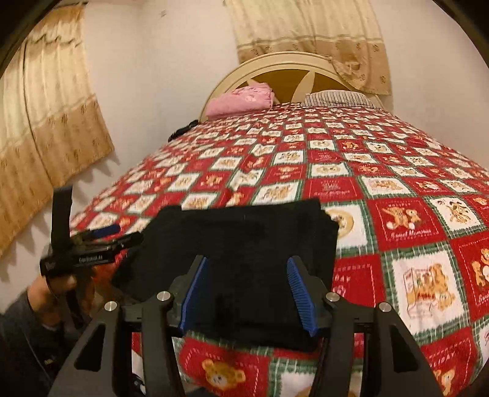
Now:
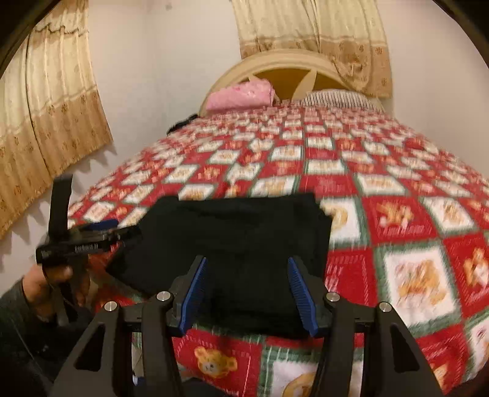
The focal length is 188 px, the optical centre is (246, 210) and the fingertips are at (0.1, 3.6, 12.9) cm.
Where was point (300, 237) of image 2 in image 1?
[304, 243]
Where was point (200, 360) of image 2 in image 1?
[208, 373]
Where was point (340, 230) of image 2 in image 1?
[347, 236]
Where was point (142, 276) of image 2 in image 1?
[146, 287]
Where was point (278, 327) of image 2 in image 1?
[285, 340]
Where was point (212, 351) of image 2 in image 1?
[219, 364]
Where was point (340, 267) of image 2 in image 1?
[347, 276]
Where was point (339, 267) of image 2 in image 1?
[347, 275]
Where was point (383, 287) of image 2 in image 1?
[391, 294]
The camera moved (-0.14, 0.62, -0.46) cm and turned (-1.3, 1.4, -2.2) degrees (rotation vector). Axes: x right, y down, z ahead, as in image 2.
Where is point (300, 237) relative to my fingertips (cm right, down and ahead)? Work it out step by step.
In image 1: (304, 243)
Lens distortion: small
Without the rotation = (304, 243) rotated by (1.3, -1.4, 2.2) degrees = (298, 240)
Disparity in y = 240 - 237 = 3 px, too small to triangulate
Estimated depth ~ 16.7 cm
Right of the camera ~ 5.0 cm
Down from the camera ~ 2.5 cm
From the fingertips = (right, down, depth) - fingertips = (5.0, 2.5, 16.7) - (0.1, 3.6, 12.9) = (4.9, -1.1, 3.8) cm
Is that point where the fingertips would close? no
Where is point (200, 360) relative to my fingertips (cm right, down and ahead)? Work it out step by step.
In image 1: (208, 373)
Lens distortion: too large to triangulate
Estimated depth ~ 12.1 cm
Right of the camera ~ -4.0 cm
Down from the camera ~ 13.0 cm
From the fingertips = (right, down, depth) - fingertips = (-4.0, 13.0, 12.1) - (0.1, 3.6, 12.9) = (-4.1, 9.4, -0.8) cm
Is that point where the fingertips would close? no
